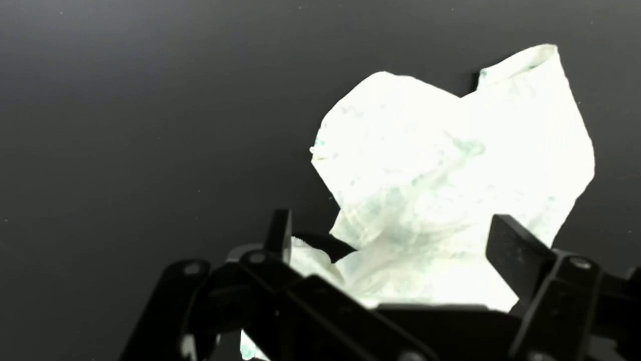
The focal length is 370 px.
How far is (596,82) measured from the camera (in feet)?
0.77

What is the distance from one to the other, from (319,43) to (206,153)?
103 mm

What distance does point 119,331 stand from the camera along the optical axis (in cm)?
29.1

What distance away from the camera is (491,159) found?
22.3 cm

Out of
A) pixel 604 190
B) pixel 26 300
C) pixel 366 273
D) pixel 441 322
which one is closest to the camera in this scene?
pixel 441 322

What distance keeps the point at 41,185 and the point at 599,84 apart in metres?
0.38

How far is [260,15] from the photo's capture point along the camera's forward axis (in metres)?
0.22

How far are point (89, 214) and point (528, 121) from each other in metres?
0.30

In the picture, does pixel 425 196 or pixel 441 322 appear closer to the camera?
pixel 441 322

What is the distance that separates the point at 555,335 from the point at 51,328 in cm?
34.8

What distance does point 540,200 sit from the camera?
23.8cm

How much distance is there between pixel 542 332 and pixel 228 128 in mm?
209

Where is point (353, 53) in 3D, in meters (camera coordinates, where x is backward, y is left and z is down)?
(-0.229, -0.019, -0.080)

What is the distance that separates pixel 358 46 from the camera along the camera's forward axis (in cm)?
22.8

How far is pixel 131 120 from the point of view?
241 mm

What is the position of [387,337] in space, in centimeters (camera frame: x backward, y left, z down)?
(-7.4, -1.3, 3.1)

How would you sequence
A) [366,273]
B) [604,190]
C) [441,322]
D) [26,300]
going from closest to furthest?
[441,322] < [366,273] < [604,190] < [26,300]

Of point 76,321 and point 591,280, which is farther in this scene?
point 76,321

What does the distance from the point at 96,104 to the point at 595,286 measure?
272mm

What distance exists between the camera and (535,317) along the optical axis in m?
0.08

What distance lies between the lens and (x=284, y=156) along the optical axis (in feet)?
0.81

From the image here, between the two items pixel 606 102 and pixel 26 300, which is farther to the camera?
pixel 26 300

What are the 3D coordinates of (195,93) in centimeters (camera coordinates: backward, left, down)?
(-23.6, 8.2, -5.7)
